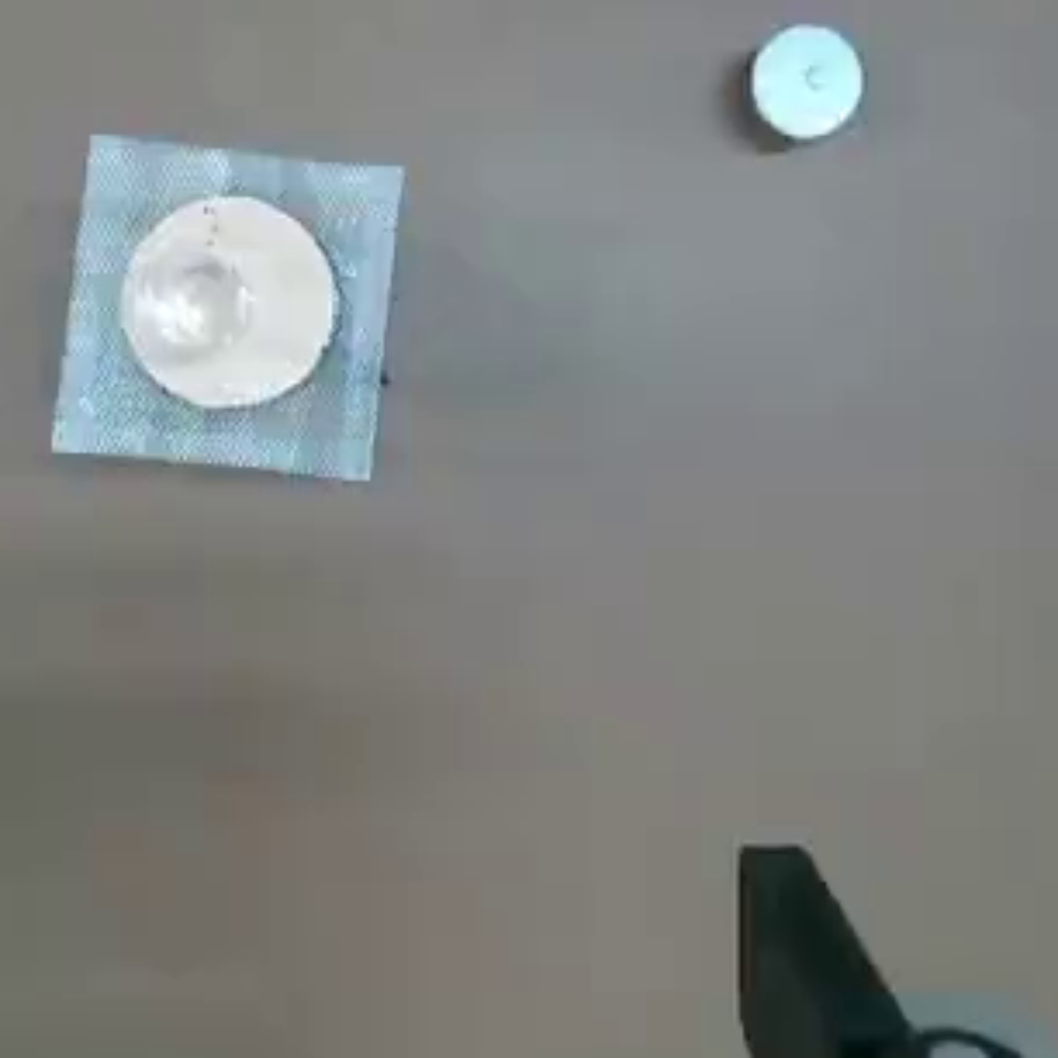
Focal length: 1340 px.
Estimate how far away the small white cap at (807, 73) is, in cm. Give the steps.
Real size ≈ 5.3 cm
Edges: (807, 25), (807, 140)
Apparent size = 140 - 25 = 115 px
Depth = focal length · real size / apparent size = 1340 · 5.3 / 115 = 61.8 cm
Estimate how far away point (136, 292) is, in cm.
52.3
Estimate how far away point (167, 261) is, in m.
0.52
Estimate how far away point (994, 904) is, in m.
0.67
